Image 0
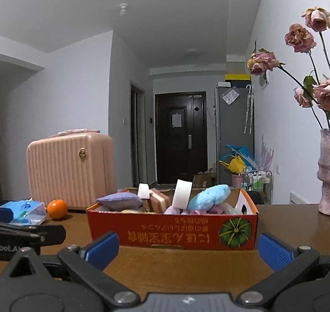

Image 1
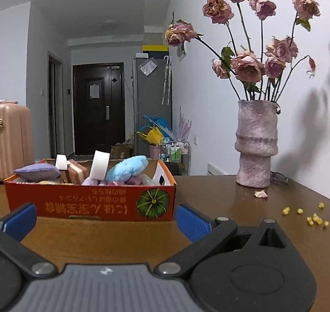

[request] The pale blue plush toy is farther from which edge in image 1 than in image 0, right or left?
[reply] right
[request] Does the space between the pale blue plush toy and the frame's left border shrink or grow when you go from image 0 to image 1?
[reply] shrink
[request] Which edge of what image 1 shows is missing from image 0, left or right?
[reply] right
